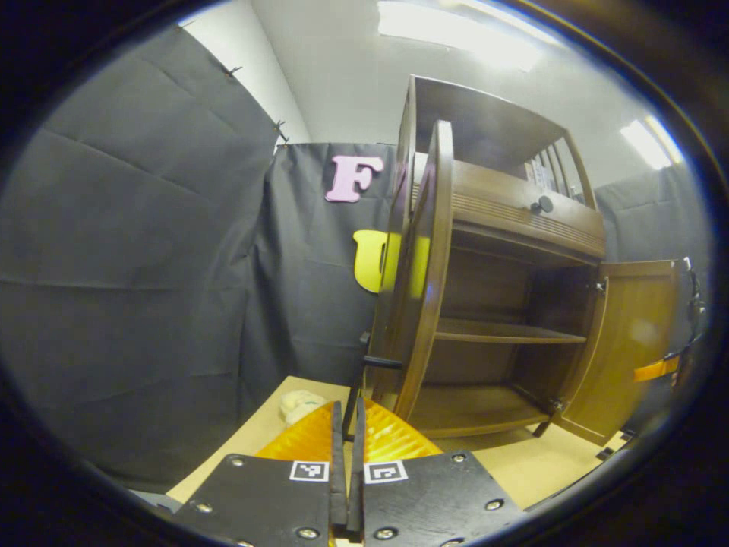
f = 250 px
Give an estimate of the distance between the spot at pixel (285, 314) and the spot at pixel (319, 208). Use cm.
61.0
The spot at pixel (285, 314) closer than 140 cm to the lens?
Yes
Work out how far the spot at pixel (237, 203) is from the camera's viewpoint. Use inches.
38.6
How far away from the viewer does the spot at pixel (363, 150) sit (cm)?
125.2
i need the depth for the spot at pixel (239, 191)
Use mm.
986
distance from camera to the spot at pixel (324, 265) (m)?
1.108
